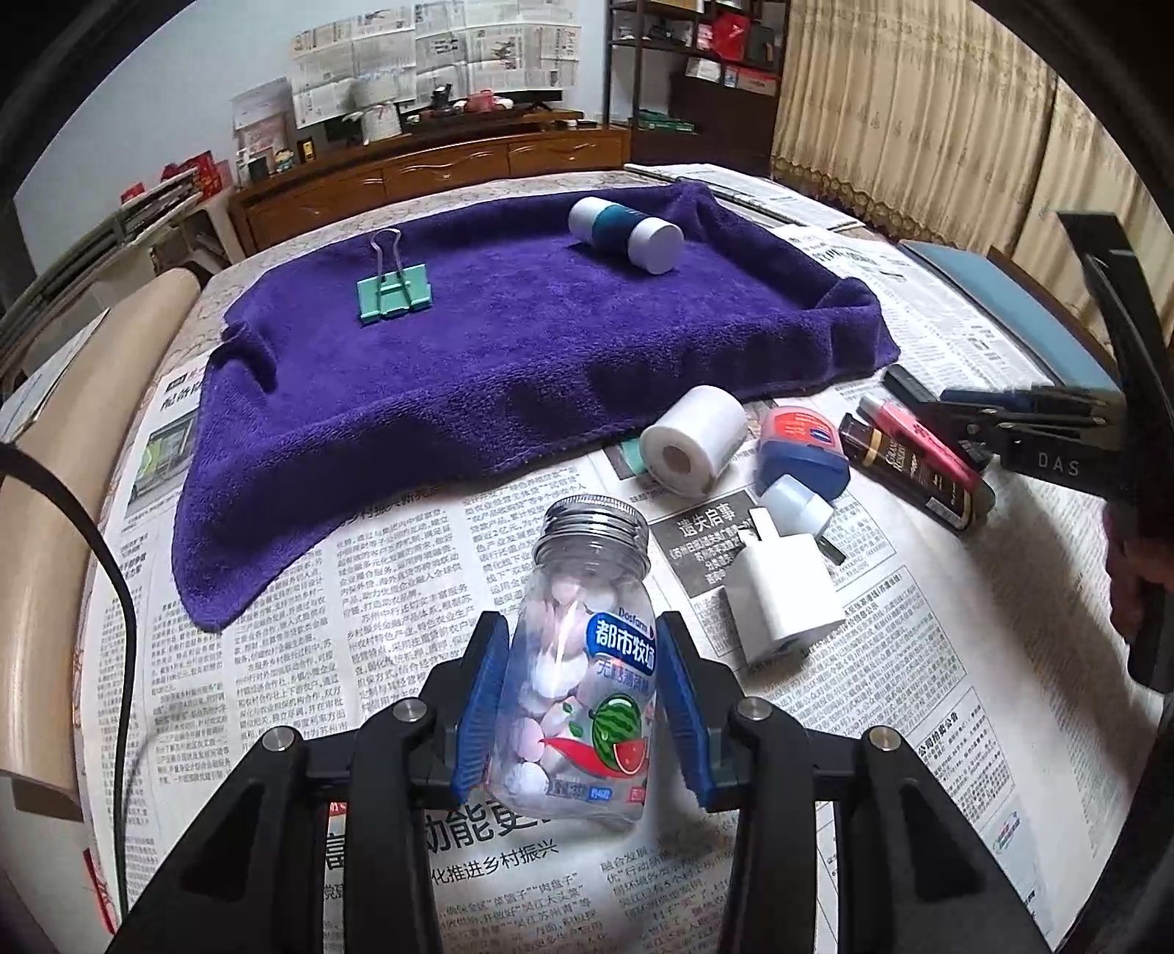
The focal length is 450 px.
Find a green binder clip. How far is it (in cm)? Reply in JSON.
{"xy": [385, 296], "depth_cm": 22.1}
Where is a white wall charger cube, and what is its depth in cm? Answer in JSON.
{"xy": [784, 604], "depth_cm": 10.8}
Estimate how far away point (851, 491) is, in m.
0.164
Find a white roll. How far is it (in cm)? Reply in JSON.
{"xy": [690, 445], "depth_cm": 14.1}
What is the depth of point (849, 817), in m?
0.057
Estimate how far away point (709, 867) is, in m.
0.090
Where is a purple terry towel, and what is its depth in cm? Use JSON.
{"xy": [596, 372], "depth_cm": 15.2}
